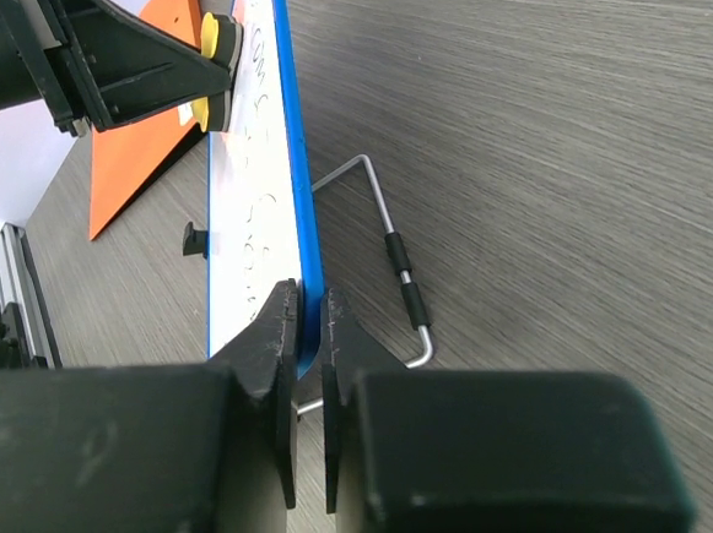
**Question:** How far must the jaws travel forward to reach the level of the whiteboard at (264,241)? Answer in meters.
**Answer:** Close to 0.041 meters.

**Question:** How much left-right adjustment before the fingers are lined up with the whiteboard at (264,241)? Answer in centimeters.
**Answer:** Around 2.1 centimeters left.

